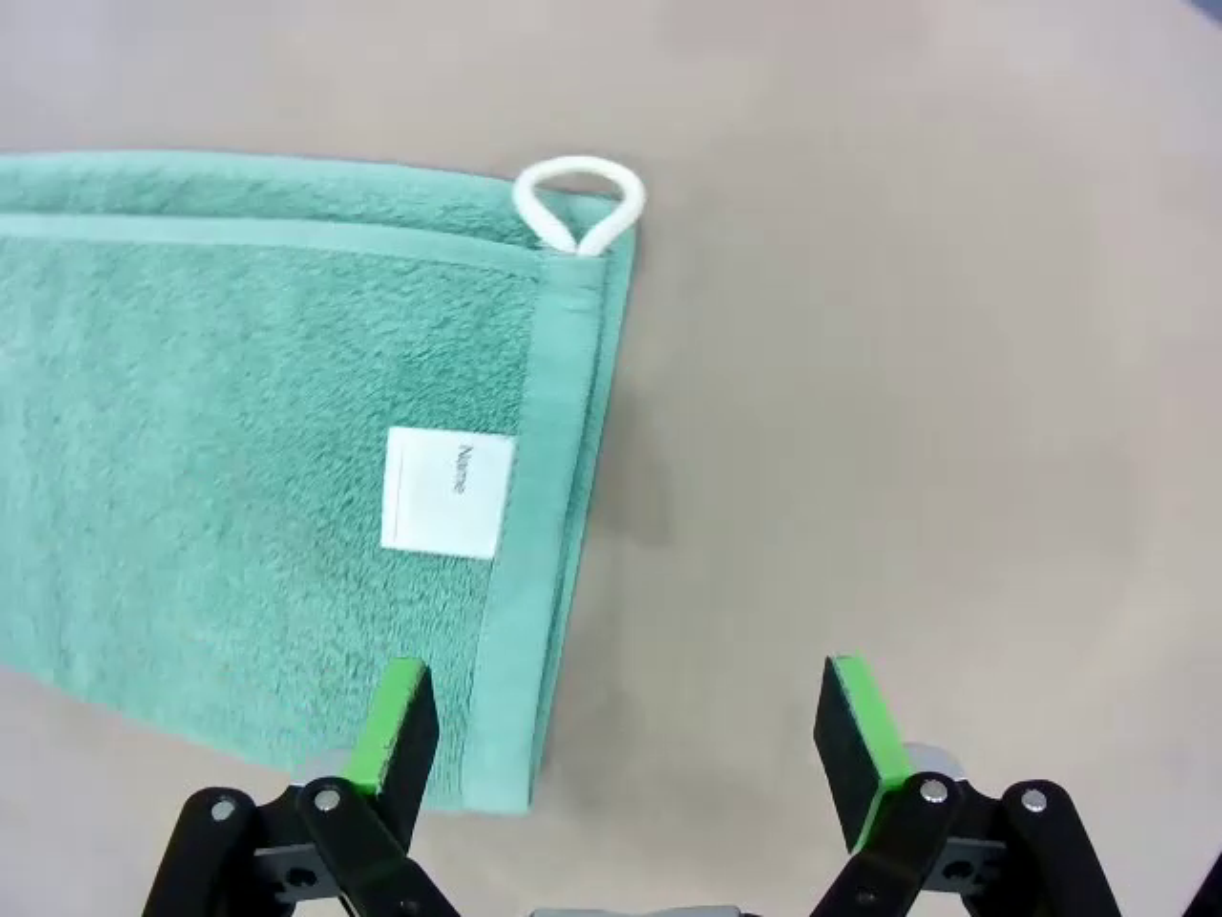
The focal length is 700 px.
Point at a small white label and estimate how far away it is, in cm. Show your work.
Location: (447, 476)
Endpoints: (440, 553), (452, 431)
Size in pixels = √((452 - 440)² + (553 - 431)²) = 123 px
Real size ≈ 3.4 cm
Depth = focal length · real size / size in pixels = 700 · 3.4 / 123 = 19.3 cm
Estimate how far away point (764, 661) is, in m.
0.203
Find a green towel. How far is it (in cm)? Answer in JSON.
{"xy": [222, 323], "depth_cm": 17.6}
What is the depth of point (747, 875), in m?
0.221
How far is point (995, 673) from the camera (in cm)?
21.0
